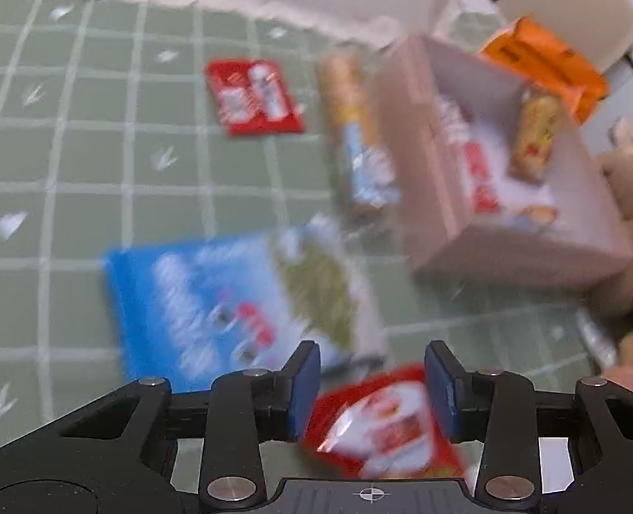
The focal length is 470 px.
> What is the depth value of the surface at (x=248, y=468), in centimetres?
7cm
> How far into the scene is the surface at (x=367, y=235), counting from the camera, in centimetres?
32cm
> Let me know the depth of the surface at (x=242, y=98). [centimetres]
33cm
